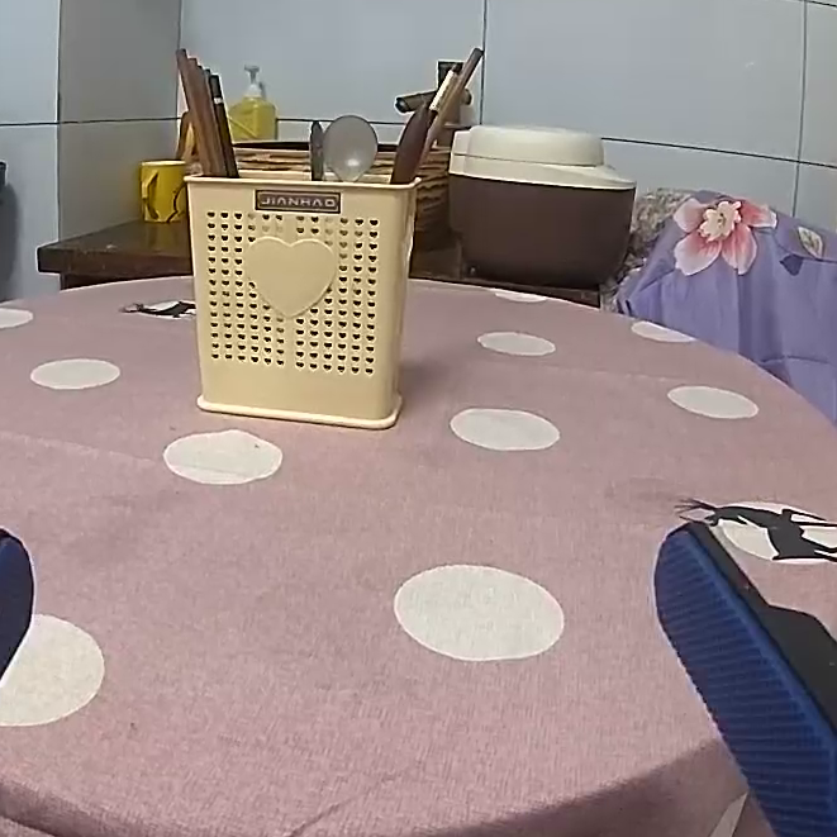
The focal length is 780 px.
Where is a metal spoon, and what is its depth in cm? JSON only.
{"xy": [353, 141], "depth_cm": 50.3}
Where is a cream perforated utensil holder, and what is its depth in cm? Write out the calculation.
Pixel: (296, 266)
Edges: (290, 418), (302, 182)
Size in pixels = √((302 - 290)² + (418 - 182)²) = 236 px
Actual size ≈ 15.5 cm
Depth = focal length · actual size / size in pixels = 780 · 15.5 / 236 = 51.2 cm
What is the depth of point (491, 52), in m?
1.336
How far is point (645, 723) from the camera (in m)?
0.234
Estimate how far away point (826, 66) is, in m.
1.176
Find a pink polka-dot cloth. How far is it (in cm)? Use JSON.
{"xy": [360, 695], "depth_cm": 25.6}
